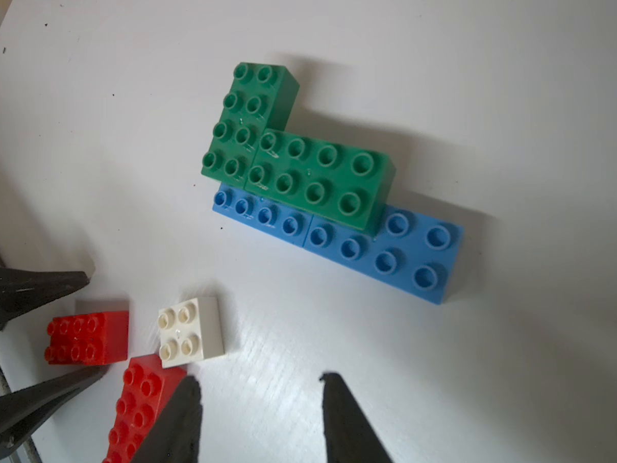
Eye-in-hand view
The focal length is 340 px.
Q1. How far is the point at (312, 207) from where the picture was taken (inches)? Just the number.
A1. 6.0

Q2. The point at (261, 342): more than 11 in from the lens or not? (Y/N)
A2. N

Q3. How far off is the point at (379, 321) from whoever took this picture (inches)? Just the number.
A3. 6.7

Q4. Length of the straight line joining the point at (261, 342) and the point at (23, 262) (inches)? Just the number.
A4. 10.0

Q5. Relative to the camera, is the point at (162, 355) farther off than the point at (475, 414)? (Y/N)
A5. Y

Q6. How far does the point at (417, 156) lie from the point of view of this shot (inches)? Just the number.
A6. 6.9

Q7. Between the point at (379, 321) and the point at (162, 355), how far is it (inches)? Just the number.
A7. 4.7

